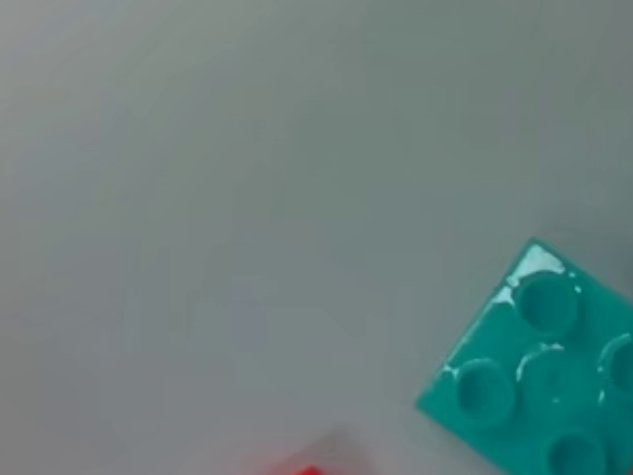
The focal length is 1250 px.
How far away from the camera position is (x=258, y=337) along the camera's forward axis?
199 mm

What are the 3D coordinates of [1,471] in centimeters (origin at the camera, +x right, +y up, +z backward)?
(-4.9, -3.7, -20.3)

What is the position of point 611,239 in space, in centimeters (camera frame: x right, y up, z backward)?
(4.5, 0.0, -19.2)

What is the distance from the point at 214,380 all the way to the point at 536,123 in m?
0.07

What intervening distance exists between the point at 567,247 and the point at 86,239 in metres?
0.08

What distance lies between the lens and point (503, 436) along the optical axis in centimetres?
18.1

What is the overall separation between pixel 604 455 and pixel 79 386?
0.08m

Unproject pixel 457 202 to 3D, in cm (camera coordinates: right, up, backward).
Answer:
(2.2, 0.6, -19.6)

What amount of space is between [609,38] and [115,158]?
82 millimetres

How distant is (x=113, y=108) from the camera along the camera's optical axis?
207 millimetres

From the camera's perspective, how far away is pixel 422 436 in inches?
7.60

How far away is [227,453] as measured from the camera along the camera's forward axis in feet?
0.65

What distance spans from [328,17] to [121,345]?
0.06 m

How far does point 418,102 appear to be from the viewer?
0.654 ft

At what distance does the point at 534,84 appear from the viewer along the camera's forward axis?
7.75 inches

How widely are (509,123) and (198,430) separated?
0.07m

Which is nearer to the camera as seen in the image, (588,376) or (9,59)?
(588,376)

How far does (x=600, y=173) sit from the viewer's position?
19.4 centimetres

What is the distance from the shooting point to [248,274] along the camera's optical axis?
200 mm
